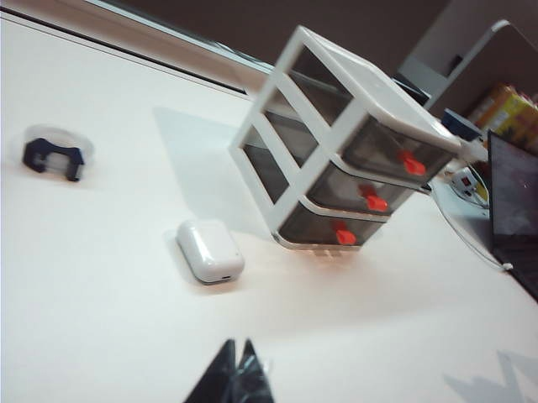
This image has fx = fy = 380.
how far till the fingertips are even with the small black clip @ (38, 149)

19.2 centimeters.

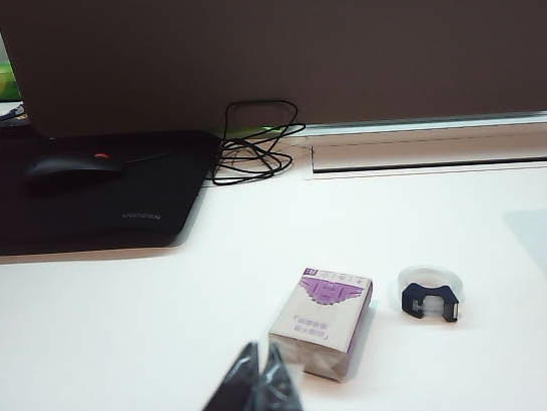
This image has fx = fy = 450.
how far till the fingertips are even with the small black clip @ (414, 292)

19.2 centimeters.

